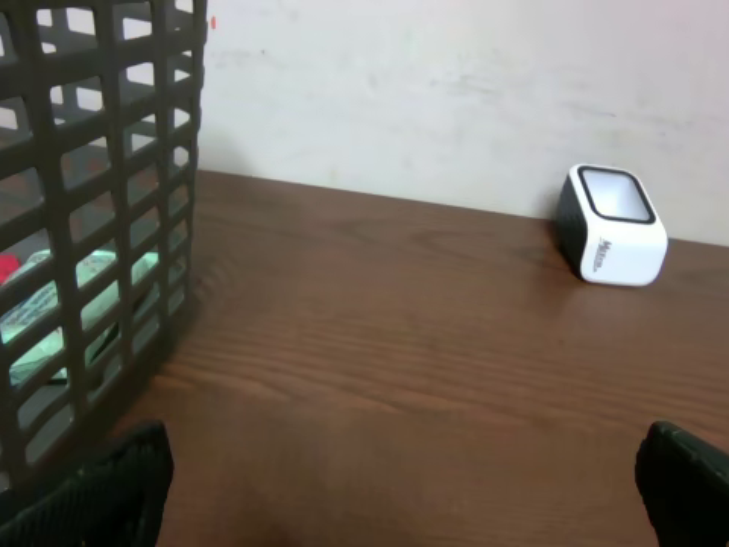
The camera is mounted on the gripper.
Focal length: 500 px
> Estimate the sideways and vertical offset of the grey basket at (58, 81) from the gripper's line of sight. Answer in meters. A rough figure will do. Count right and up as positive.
(-0.10, 0.06)
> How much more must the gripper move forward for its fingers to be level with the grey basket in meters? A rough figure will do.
0.08
